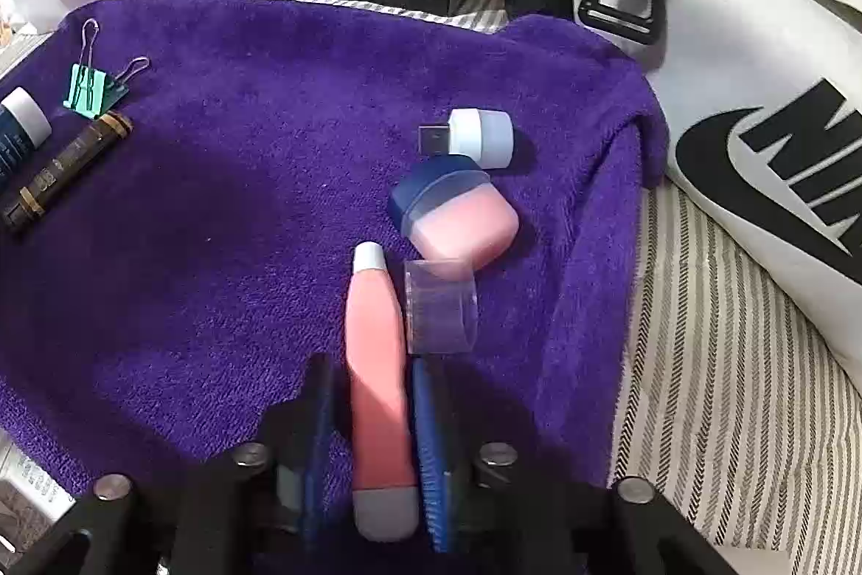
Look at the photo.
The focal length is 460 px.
[INFO] depth to the pink-and-blue case seen at x=461, y=215: 5 inches
[INFO] Euclidean distance the pink tube seen at x=380, y=378 to the small white USB plug seen at x=479, y=138: 4 inches
[INFO] the pink tube seen at x=380, y=378 camera distance: 5 inches
[INFO] depth of the small white USB plug seen at x=479, y=138: 6 inches
